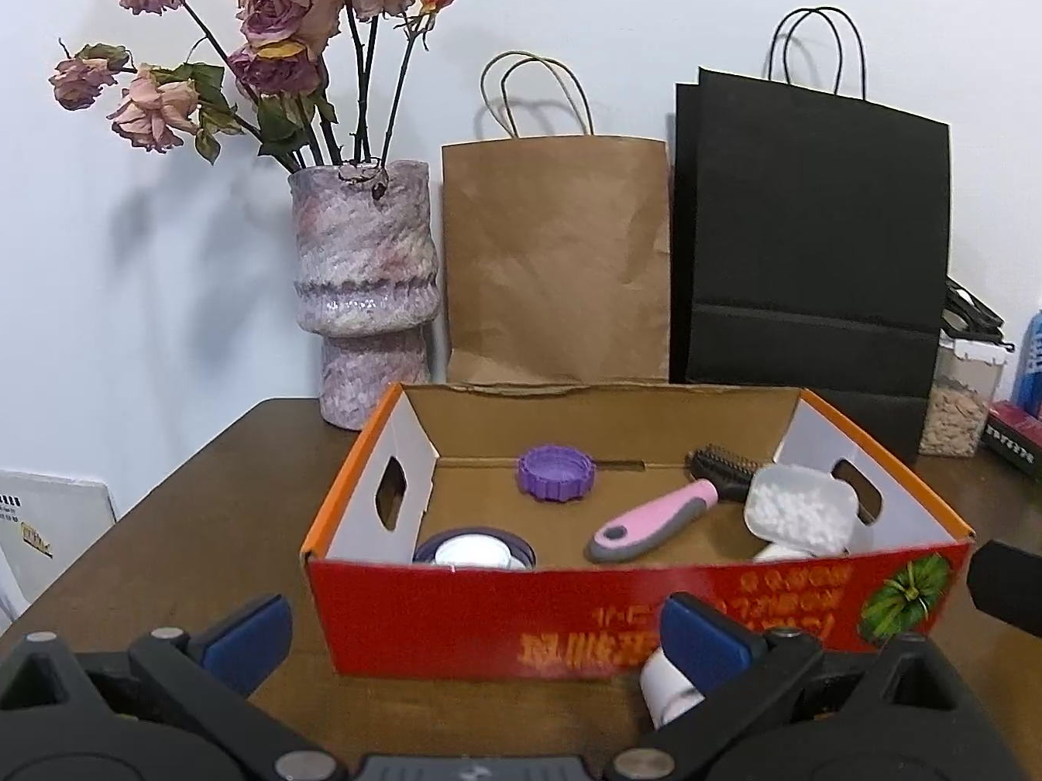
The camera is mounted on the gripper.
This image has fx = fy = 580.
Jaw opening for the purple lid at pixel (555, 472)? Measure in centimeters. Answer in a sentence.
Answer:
The purple lid at pixel (555, 472) is approximately 5.7 cm in width.
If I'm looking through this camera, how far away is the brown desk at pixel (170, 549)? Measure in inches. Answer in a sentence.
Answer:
The estimated depth of the brown desk at pixel (170, 549) from the camera is 14.1 in.
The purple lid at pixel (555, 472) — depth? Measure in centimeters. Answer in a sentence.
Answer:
The camera sees the purple lid at pixel (555, 472) at a depth of 40.4 cm.
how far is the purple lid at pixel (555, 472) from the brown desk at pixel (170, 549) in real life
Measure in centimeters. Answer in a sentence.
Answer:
The segment joining the brown desk at pixel (170, 549) and the purple lid at pixel (555, 472) has a length of 27.7 cm.
